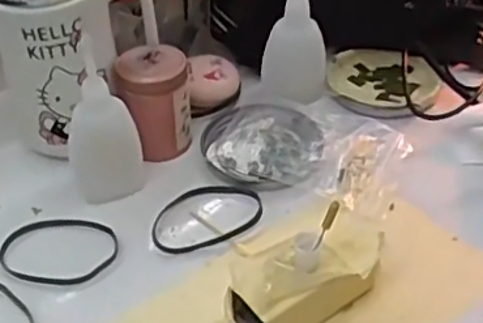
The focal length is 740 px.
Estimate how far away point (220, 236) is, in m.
0.445
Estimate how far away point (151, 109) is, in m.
0.464
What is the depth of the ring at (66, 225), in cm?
43.1
